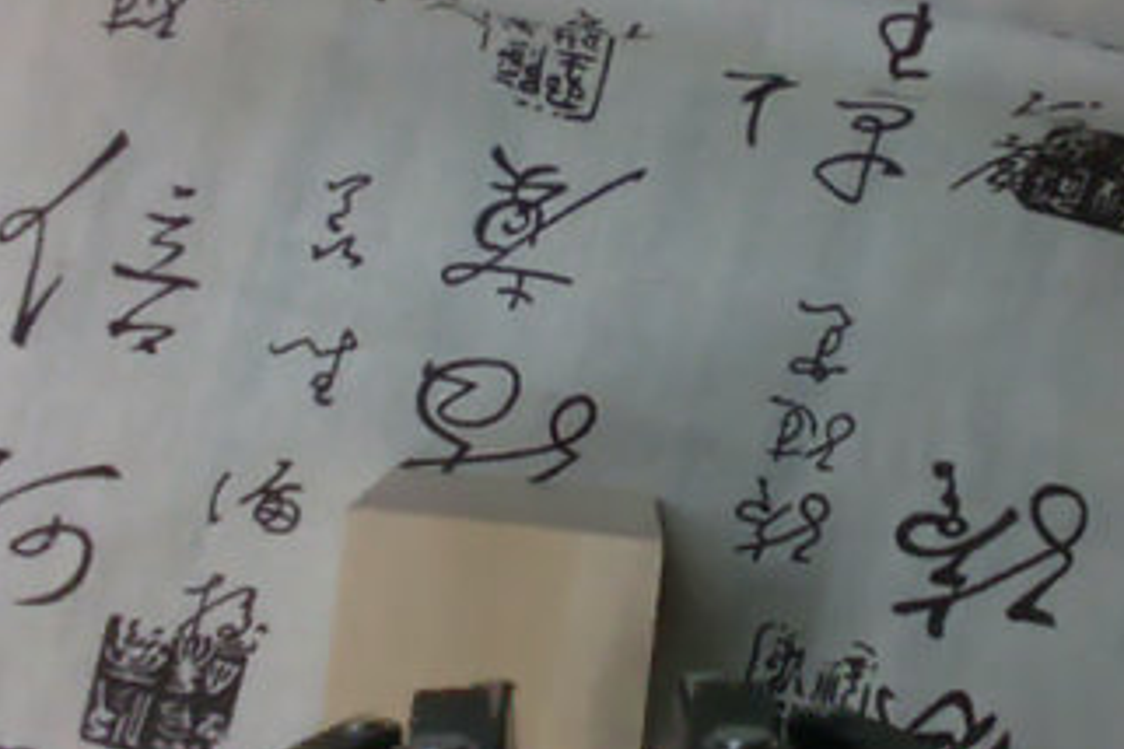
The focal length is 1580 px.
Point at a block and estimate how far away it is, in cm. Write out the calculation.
Position in the image: (505, 568)
Endpoints: (338, 603), (651, 637)
Size in the image = sqrt((651 - 338)^2 + (637 - 603)^2) = 315 px
Actual size ≈ 5.7 cm
Distance = focal length * actual size / size in the image = 1580 * 5.7 / 315 = 28.6 cm
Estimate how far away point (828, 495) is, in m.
0.34
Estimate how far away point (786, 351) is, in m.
0.34
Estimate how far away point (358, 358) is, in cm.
34.3
